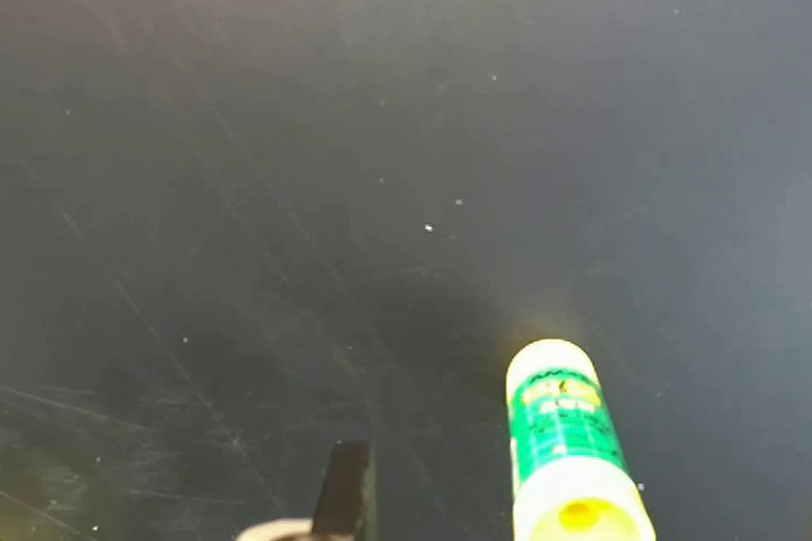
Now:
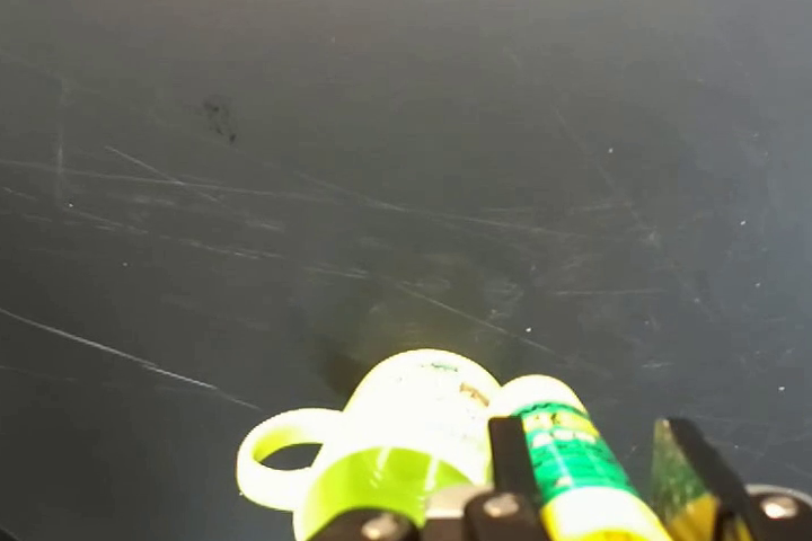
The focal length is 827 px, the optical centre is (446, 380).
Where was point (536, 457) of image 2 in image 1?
moved
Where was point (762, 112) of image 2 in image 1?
[356, 324]
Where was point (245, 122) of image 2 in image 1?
out of view
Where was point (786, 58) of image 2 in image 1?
[380, 270]
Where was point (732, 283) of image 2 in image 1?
hidden
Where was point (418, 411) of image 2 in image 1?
out of view
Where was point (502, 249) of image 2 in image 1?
[61, 433]
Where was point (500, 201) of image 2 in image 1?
[56, 378]
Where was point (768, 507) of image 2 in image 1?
on the gripper
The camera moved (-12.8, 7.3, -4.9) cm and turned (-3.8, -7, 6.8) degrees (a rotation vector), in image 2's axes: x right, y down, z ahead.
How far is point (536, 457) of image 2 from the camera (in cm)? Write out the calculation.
Same point in image 1: it moved, so can't triangulate
Estimated depth ~ 16.5 cm
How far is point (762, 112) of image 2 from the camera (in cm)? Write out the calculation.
Same point in image 1: (356, 324)
Lens distortion: small
Corrected for the turn = (356, 324) rotated by (3.8, 7, -6.8) degrees = (448, 274)
Parallax in x = 448 - 762 = -314 px
Pixels from centre = 448 - 446 = 2 px
Depth = (focal length * move right - pixels from centre * move ahead) / parallax = (827 * (-12.8) - 2 * (-4.9)) / (-314) = (-10585.6 - (-9.8)) / (-314) = -10575.8 / (-314) = 33.7 cm
